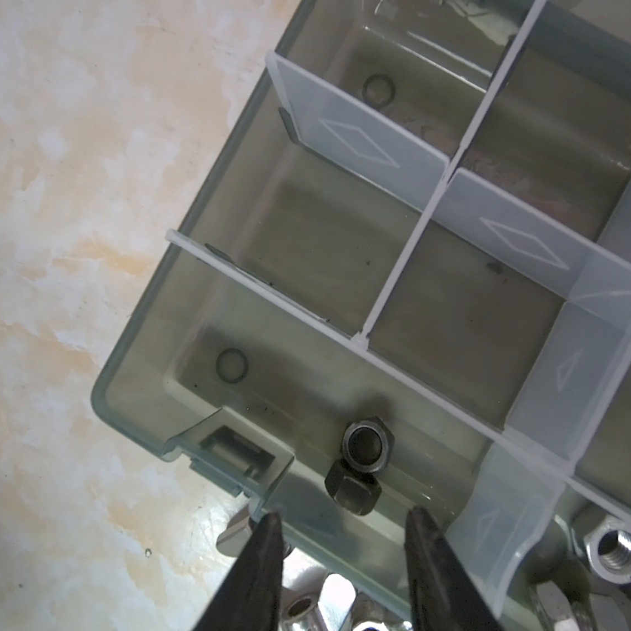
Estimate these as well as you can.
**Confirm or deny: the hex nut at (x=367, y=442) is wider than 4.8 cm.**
No

